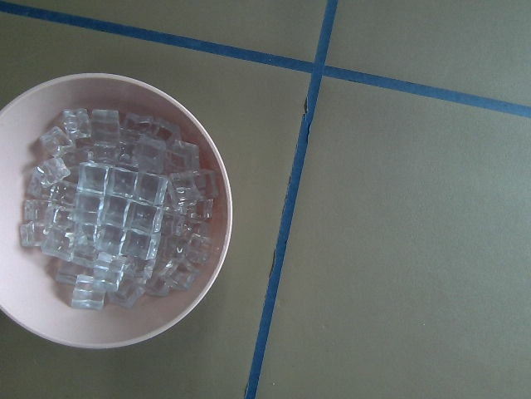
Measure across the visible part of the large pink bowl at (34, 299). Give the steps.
Physical span: about 20.1 cm
Opposite edges: (116, 75), (116, 346)
Span in the image = 346 - 75 = 271 px
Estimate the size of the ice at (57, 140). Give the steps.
Physical span: about 2.2 cm
Opposite edges: (46, 149), (67, 134)
Span in the image = sqrt((67 - 46)^2 + (149 - 134)^2) = 26 px
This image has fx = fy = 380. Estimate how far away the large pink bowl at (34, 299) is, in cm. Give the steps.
Depth = focal length * physical span / span in the image = 380 * 20.1 / 271 = 28.2 cm
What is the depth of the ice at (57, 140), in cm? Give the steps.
Depth = focal length * physical span / span in the image = 380 * 2.2 / 26 = 32.2 cm
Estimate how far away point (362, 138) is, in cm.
37.1
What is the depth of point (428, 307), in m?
0.375
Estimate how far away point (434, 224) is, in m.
0.373
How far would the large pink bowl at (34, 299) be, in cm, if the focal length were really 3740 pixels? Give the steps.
Depth = focal length * physical span / span in the image = 3740 * 20.1 / 271 = 277.4 cm
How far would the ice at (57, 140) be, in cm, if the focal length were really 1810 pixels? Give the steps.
Depth = focal length * physical span / span in the image = 1810 * 2.2 / 26 = 153.2 cm
